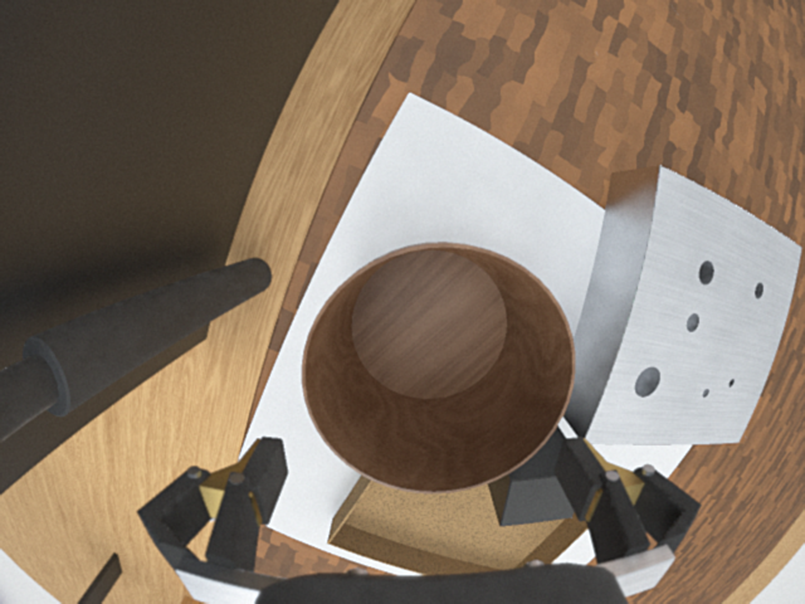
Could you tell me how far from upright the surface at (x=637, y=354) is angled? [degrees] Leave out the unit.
90

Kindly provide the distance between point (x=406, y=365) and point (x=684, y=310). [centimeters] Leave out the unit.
19

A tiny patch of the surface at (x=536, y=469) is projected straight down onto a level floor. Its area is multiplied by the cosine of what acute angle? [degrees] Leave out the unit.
90

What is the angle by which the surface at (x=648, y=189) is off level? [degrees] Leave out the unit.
90

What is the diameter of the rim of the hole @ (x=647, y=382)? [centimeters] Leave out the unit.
2

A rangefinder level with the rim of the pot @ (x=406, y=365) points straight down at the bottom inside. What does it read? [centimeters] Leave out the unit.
9

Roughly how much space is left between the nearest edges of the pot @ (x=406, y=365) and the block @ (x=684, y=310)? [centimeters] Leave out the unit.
4

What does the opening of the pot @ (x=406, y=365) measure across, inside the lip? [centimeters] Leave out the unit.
12

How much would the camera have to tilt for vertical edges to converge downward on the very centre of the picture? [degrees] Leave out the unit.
13

